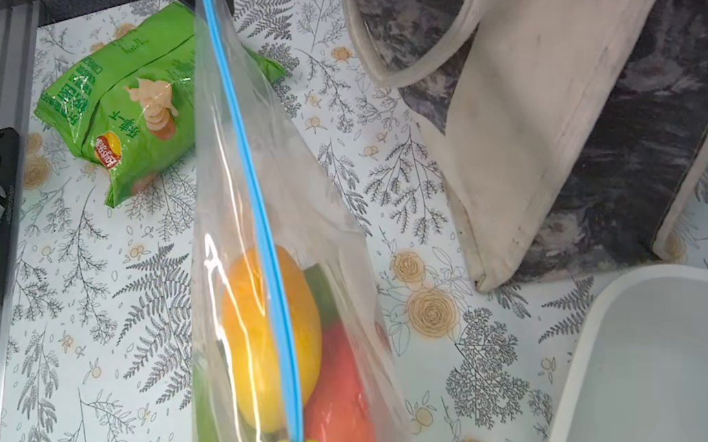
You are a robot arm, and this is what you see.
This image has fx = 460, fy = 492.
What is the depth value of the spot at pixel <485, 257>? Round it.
around 40 centimetres
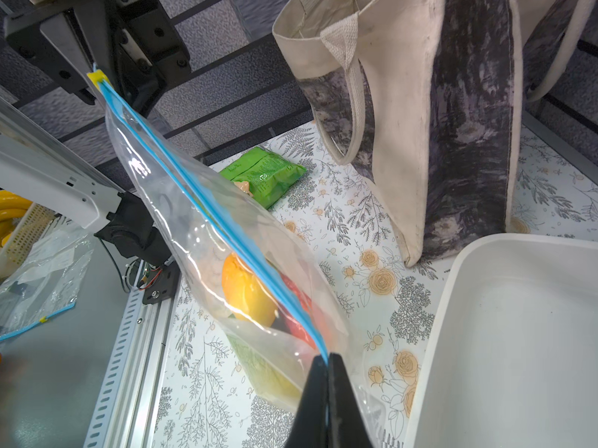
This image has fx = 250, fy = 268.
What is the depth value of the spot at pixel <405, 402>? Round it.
around 28 centimetres
